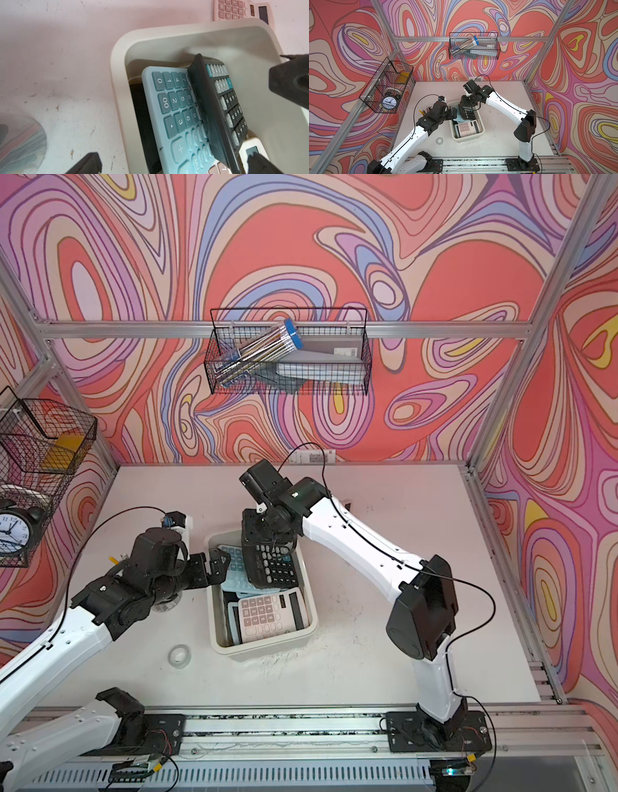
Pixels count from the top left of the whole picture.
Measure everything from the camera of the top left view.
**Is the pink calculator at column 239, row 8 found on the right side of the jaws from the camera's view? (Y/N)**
Y

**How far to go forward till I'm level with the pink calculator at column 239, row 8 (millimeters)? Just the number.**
361

